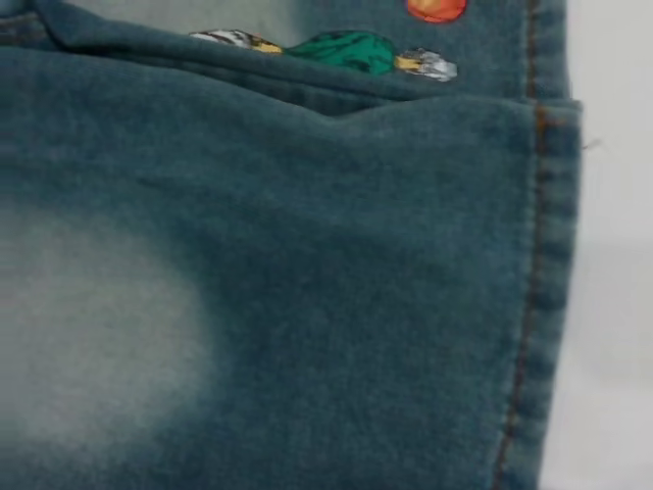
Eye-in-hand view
Tell me the distance from the viewpoint to the surface at x=427, y=181.
0.229 m

Find the distance between the surface at x=66, y=61 and the camera.
0.250 m

How far is the surface at x=427, y=181 located from the surface at x=24, y=357?
0.165 m

